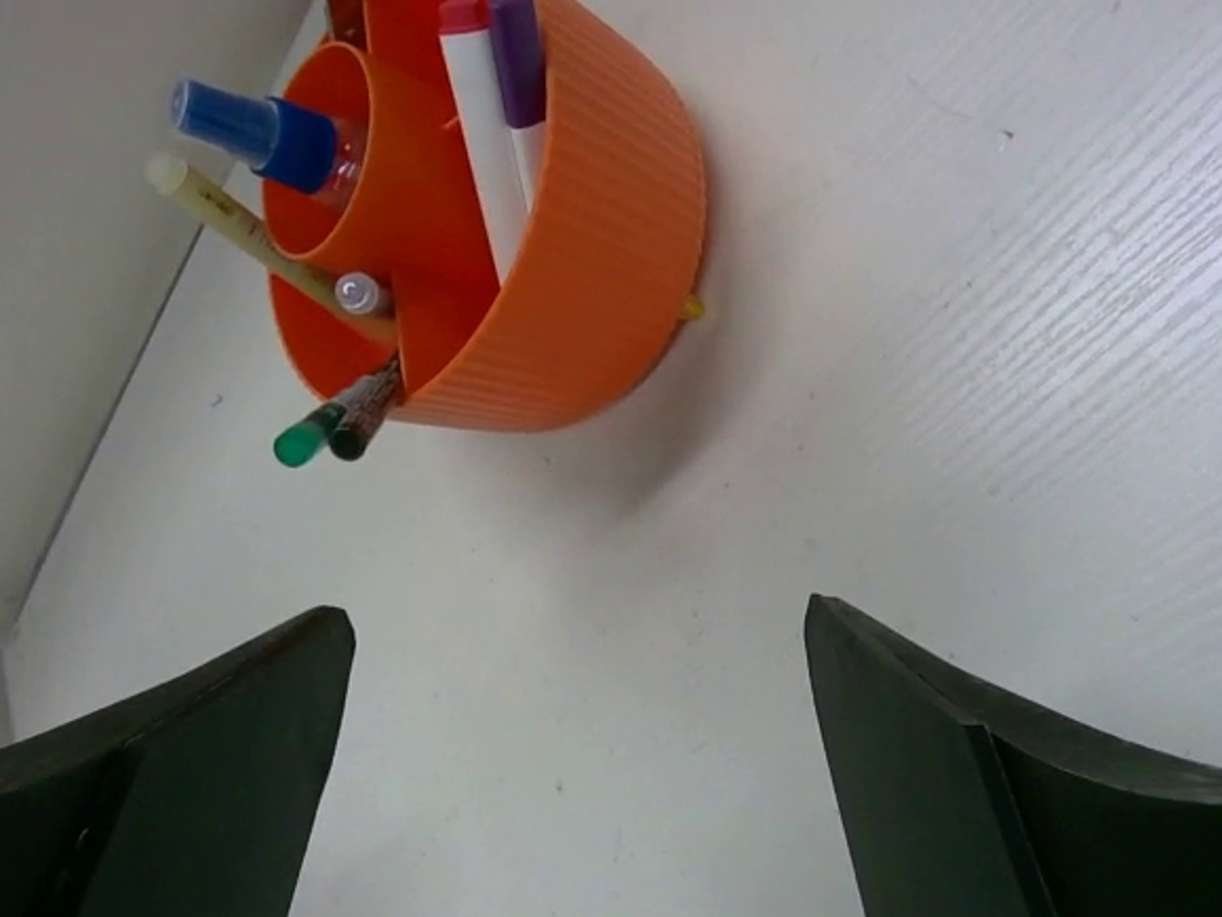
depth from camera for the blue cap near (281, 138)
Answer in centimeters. 22.6 centimeters.
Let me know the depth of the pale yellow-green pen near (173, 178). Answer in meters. 0.232 meters.
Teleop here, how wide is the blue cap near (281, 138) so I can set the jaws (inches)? 0.7 inches.
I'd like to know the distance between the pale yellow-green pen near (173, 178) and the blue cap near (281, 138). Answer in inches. 1.4 inches.
